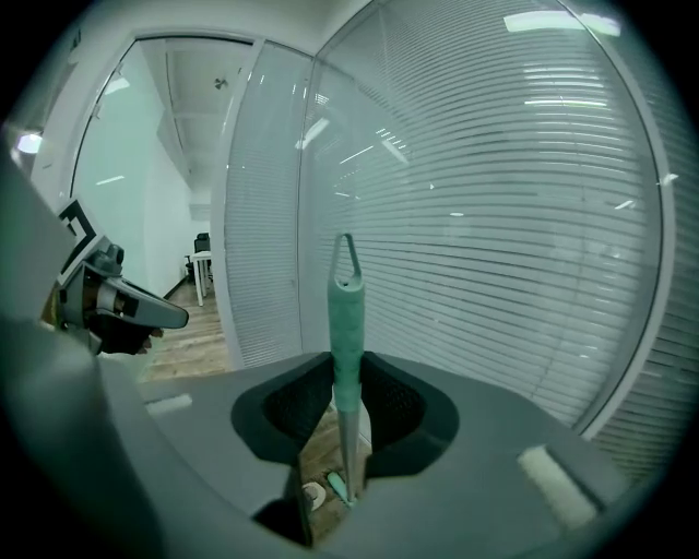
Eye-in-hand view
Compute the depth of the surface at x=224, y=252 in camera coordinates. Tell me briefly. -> 27.6 inches or so.
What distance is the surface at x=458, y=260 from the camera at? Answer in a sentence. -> Its depth is about 13.0 inches.
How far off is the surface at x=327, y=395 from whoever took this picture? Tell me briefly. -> Close to 3.8 inches.
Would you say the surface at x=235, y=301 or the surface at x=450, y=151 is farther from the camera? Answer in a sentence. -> The surface at x=235, y=301 is deeper.
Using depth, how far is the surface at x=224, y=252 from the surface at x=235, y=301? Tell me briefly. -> approx 10.5 inches
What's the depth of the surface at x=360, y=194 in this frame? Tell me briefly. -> 21.3 inches.
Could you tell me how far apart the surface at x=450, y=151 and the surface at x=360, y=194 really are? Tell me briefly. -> 12.3 inches or so.
